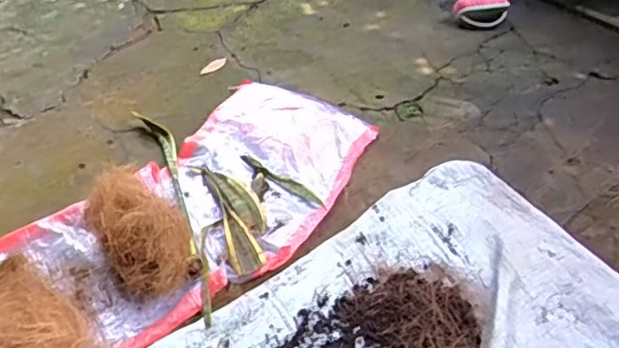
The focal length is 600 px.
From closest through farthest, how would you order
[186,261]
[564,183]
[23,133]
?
[186,261] < [564,183] < [23,133]

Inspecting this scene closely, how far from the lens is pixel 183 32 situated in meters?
1.446

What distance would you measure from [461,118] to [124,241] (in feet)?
2.279

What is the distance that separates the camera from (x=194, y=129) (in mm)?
1119

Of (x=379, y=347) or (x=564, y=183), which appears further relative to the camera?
(x=564, y=183)

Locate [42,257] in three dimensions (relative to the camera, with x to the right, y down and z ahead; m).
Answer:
(-0.397, 0.124, 0.889)

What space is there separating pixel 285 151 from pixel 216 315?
1.148 ft

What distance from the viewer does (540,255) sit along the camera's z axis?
2.900 ft

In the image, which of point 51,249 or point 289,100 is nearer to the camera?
point 51,249

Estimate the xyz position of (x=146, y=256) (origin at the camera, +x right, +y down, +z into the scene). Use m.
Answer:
(-0.218, 0.111, 0.799)

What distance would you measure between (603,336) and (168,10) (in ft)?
4.074

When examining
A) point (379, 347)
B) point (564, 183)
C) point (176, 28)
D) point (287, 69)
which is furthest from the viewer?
point (176, 28)

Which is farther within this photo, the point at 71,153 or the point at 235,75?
the point at 235,75

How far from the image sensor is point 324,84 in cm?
125.0

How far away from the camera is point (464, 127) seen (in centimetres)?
115.8

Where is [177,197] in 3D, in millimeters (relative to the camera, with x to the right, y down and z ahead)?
(-217, 39, 983)

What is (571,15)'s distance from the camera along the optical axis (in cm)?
154.5

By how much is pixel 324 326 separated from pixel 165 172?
0.411m

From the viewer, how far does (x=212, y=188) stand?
3.283ft

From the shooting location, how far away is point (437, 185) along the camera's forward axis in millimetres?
995

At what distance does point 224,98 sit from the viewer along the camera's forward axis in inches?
47.49

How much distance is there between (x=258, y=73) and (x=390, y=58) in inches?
11.89

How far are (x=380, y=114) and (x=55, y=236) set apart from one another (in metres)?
0.633
